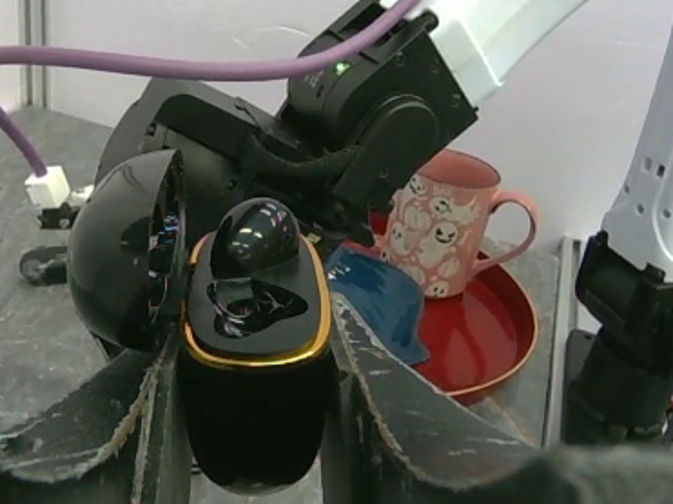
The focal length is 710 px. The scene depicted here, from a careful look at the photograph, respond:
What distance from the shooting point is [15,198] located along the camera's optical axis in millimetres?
702

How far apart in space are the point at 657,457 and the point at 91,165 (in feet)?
2.712

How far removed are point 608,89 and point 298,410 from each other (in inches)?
28.72

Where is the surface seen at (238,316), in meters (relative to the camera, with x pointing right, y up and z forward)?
(-0.017, -0.011, 0.122)

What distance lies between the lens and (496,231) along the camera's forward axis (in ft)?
2.802

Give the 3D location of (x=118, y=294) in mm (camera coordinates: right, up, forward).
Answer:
(-38, -7, 122)

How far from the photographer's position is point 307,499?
44.7cm

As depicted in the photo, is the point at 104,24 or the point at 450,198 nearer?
the point at 450,198

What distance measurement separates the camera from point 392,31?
31.2 cm

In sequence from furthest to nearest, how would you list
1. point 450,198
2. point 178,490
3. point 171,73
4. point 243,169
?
point 450,198 > point 243,169 > point 171,73 > point 178,490

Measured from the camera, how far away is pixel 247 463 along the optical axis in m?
0.127

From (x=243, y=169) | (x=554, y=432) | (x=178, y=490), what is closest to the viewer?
(x=178, y=490)

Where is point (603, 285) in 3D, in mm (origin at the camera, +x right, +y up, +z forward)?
(181, -22, 505)

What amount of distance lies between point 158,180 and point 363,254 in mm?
516

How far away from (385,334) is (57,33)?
0.656 metres

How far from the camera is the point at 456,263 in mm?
647

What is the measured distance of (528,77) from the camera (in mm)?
779

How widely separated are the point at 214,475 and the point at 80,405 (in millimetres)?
47

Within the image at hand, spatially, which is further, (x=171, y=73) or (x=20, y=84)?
(x=20, y=84)

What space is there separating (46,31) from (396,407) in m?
0.977

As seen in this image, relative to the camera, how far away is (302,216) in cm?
33.2

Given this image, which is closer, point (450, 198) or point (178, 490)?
point (178, 490)

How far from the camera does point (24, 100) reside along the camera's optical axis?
95.2 centimetres
